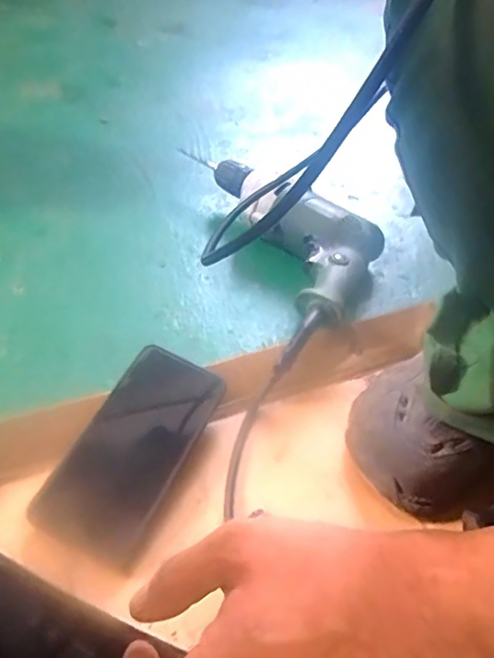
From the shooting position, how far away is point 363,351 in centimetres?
53.2

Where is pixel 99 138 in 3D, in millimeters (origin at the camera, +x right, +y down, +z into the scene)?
(-226, -293, 848)

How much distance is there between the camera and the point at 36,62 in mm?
1061

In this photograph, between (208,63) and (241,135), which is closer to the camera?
(241,135)

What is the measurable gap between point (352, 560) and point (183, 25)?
131.5cm

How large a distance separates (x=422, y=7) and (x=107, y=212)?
0.573 meters

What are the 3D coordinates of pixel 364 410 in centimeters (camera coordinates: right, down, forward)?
(9.3, 6.5, 44.6)

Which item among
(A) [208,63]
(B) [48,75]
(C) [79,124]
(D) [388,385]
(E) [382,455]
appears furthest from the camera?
(A) [208,63]

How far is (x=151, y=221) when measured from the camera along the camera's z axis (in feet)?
2.273

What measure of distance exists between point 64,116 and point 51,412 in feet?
2.043

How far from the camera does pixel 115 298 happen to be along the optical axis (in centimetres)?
59.2

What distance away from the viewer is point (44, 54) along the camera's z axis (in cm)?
109.7

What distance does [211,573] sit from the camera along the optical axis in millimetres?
250

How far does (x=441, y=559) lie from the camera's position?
8.96 inches

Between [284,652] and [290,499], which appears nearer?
[284,652]

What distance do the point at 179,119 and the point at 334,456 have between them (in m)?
0.660

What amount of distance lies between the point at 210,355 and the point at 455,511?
252mm

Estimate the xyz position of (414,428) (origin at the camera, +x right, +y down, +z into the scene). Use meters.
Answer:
(0.126, 0.075, 0.424)

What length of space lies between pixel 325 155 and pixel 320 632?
0.183 m

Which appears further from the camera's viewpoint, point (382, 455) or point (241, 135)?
point (241, 135)

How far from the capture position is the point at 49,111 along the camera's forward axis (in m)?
0.882

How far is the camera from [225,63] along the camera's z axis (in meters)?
1.141

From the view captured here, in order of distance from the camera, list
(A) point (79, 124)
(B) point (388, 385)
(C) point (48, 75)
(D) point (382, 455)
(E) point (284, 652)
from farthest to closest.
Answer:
(C) point (48, 75) > (A) point (79, 124) > (B) point (388, 385) > (D) point (382, 455) > (E) point (284, 652)
